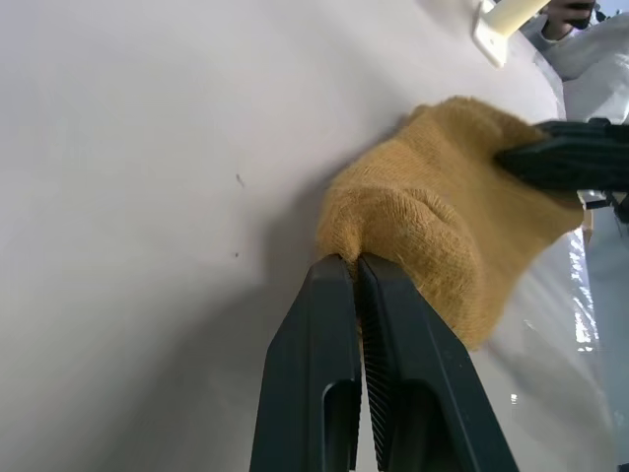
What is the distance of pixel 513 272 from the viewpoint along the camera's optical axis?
6.53 inches

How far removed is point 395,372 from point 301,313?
20mm

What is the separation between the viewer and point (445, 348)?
0.065 m

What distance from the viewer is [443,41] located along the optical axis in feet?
1.052

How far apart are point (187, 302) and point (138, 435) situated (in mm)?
29

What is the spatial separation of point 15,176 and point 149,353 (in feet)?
0.157

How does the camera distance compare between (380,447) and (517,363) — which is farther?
(517,363)

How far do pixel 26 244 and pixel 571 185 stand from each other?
217mm

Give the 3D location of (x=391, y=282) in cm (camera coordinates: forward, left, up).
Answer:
(8.1, -1.6, -1.0)

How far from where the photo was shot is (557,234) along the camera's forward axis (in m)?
0.188

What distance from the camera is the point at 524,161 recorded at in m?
0.188

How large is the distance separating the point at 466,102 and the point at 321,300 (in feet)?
0.515

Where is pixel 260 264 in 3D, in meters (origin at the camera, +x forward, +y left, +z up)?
(0.107, 0.015, -0.008)

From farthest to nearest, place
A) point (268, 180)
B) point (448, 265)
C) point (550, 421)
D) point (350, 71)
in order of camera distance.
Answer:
1. point (350, 71)
2. point (550, 421)
3. point (268, 180)
4. point (448, 265)

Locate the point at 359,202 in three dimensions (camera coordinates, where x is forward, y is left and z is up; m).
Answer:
(0.102, -0.012, 0.009)

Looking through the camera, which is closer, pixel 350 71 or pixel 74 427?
pixel 74 427

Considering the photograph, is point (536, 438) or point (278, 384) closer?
point (278, 384)

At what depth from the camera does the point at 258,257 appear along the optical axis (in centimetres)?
10.8

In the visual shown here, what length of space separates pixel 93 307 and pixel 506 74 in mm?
433

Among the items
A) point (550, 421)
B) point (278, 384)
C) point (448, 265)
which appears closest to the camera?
point (278, 384)

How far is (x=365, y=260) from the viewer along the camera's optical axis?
3.67 inches

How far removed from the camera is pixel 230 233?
0.352ft

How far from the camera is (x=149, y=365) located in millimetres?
80
